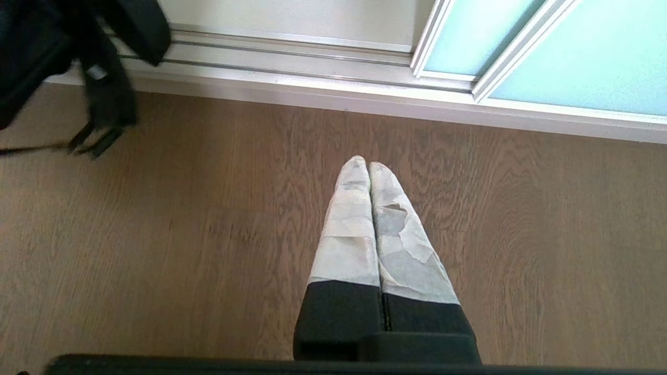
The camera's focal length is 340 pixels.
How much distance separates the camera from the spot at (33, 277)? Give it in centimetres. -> around 58.5 cm
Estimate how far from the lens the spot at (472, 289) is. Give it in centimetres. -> around 59.9 cm
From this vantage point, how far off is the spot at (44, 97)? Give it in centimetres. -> around 64.6 cm
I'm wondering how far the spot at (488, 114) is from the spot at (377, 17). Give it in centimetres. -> around 27.0 cm
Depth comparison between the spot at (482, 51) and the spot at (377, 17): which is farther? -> the spot at (377, 17)
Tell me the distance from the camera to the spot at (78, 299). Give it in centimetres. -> around 58.0 cm
